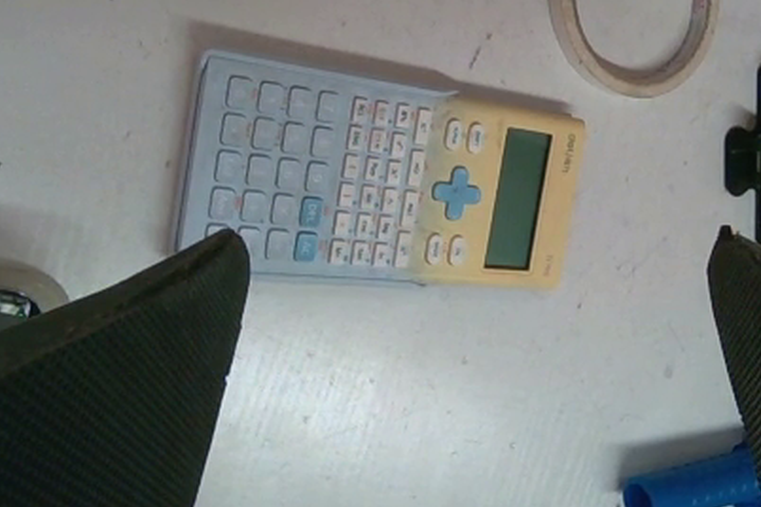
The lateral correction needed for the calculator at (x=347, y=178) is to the left.
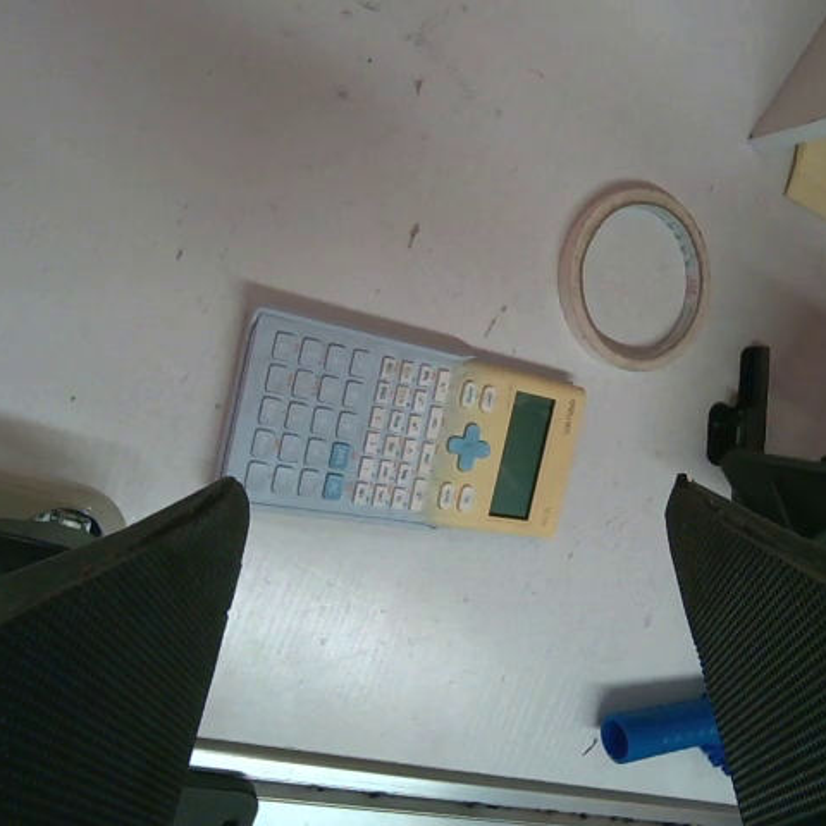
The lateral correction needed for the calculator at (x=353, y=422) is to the left.
